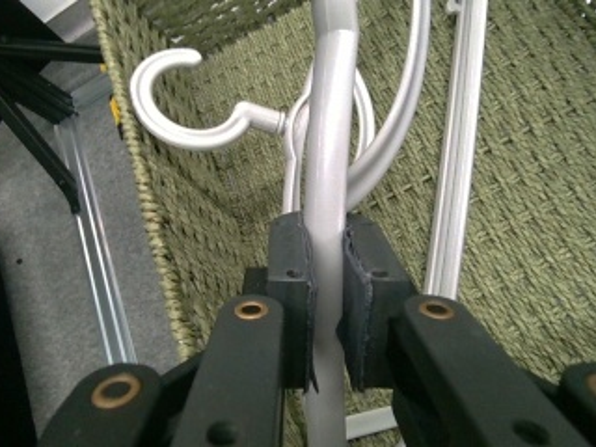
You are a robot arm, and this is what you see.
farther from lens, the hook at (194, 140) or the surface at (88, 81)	the surface at (88, 81)
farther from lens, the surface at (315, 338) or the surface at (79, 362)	the surface at (79, 362)
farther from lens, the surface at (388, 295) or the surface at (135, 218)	the surface at (135, 218)
